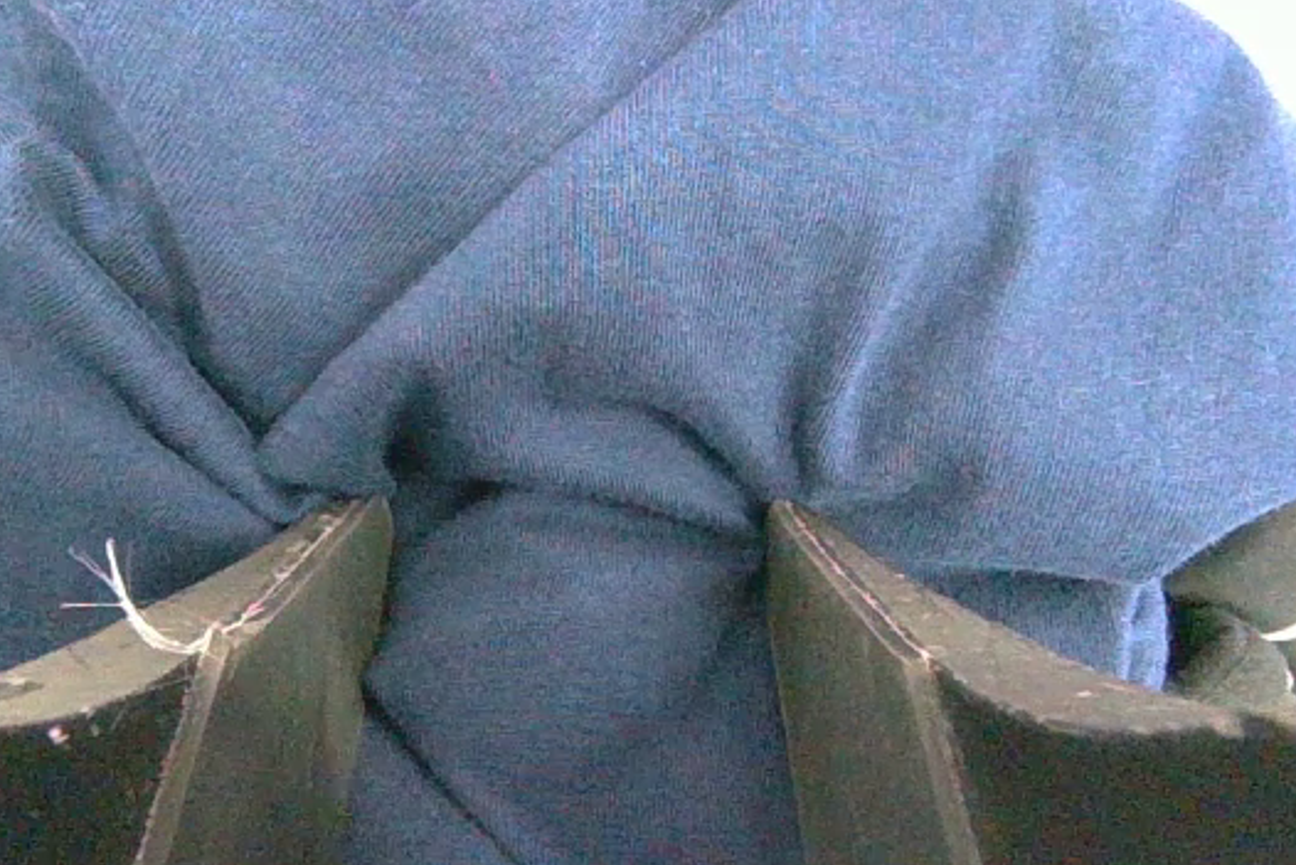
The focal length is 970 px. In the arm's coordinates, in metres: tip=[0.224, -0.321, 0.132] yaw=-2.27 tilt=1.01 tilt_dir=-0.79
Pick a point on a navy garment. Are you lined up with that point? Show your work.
Navy garment: pixel (548, 183)
Going straight down, the gripper lands at: (574, 518)
Gap right in the picture ≈ -0.008 m
Gap up in the picture ≈ 0.042 m
Picture right, in the arm's axes = (cos(yaw), sin(yaw)) = (cos(-2.27), sin(-2.27)) = (-0.644, -0.765)
Picture up, in the arm's axes = (-sin(yaw), cos(yaw)) = (0.765, -0.644)
Move = gap right · picture right + gap up · picture up = -0.008 · (-0.644, -0.765) + 0.042 · (0.765, -0.644) = (0.037, -0.021) m
Target = tip + move = (0.224, -0.321) + (0.037, -0.021) = (0.261, -0.342) m
Distance to move = √(0.037² + (-0.021)²) = 0.043 m
Lined up (within 0.02 m)? 0.043 ≥ 0.02, so no
